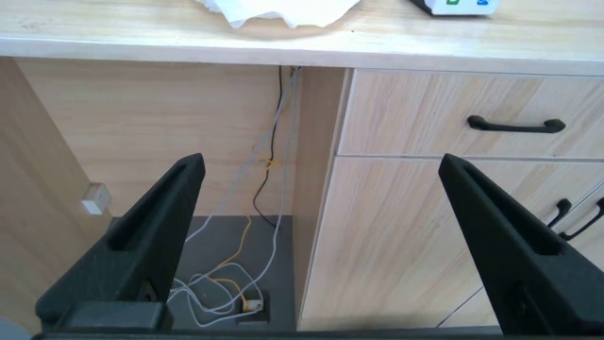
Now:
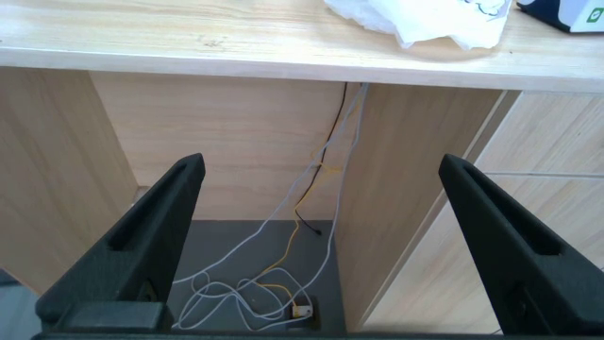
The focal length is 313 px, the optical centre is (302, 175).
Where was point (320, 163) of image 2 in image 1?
[270, 156]
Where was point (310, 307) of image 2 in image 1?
[260, 301]
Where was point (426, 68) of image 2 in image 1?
[244, 46]
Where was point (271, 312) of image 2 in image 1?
[220, 306]
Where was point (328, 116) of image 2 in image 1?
[268, 109]
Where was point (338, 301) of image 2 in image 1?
[290, 295]
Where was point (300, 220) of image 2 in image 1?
[257, 215]
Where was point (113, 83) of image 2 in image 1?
[46, 78]
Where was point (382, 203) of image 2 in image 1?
[306, 194]
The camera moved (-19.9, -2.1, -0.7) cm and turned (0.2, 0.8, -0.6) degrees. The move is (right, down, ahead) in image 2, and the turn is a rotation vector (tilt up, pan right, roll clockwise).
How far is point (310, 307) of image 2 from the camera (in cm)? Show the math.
Match in image 1: (260, 301)
Lens distortion: small
Corrected for the turn = (260, 301) rotated by (-0.2, -0.8, 0.6) degrees = (254, 302)
Shift in x = 254 − 310 = -56 px
Pixels from centre = 254 − 302 = -48 px
Depth = (focal length × move right − pixels from centre × move ahead) / shift = (313 × (-19.9) − (-48) × (-0.7)) / (-56) = (-6228.7 − 33.6) / (-56) = -6262.3 / (-56) = 111.8 cm
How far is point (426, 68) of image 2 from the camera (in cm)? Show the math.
Match in image 1: (244, 46)
Lens distortion: small
Corrected for the turn = (244, 46) rotated by (-0.2, -0.8, 0.6) degrees = (241, 46)
Shift in x = 241 − 426 = -185 px
Pixels from centre = 241 − 302 = -61 px
Depth = (focal length × move right − pixels from centre × move ahead) / shift = (313 × (-19.9) − (-61) × (-0.7)) / (-185) = (-6228.7 − 42.7) / (-185) = -6271.4 / (-185) = 33.9 cm
